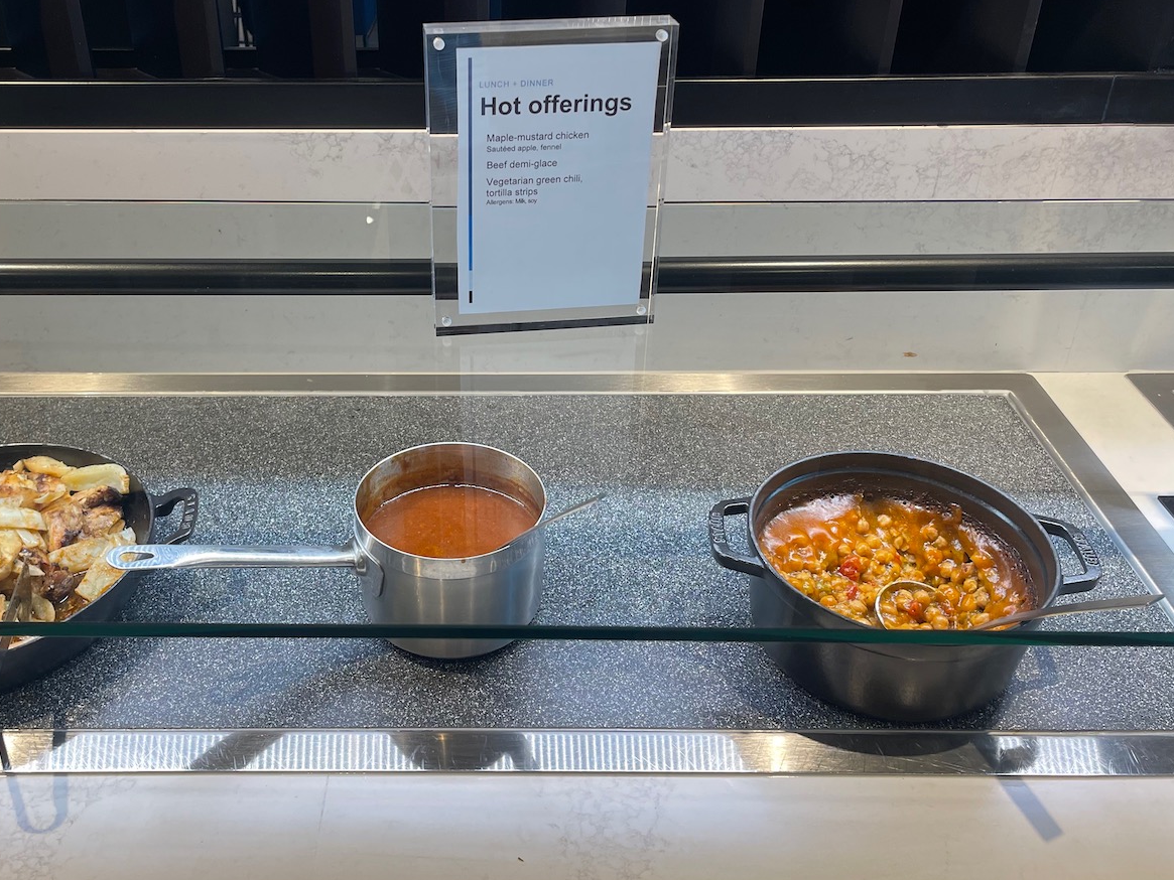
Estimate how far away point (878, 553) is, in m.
0.627
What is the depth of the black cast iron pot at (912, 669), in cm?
64.6
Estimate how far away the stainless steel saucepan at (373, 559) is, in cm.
60.6
